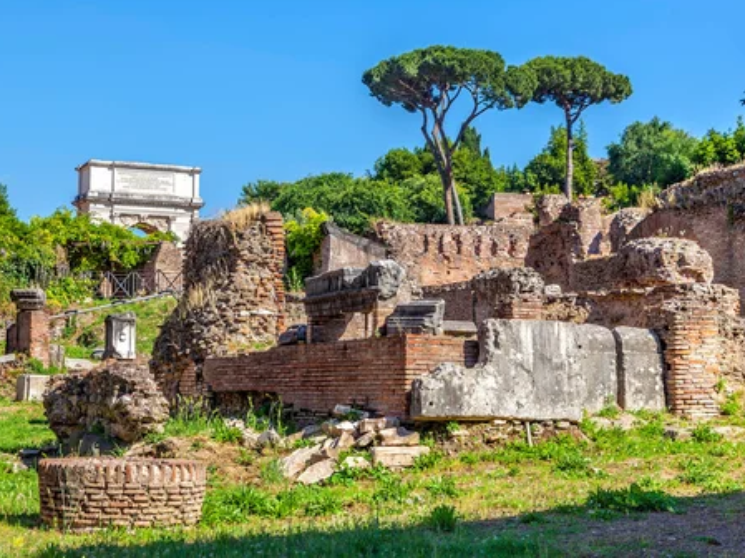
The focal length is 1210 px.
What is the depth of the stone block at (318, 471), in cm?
1035.9
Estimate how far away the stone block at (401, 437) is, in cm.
1095.3
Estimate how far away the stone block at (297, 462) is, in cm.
1067.2
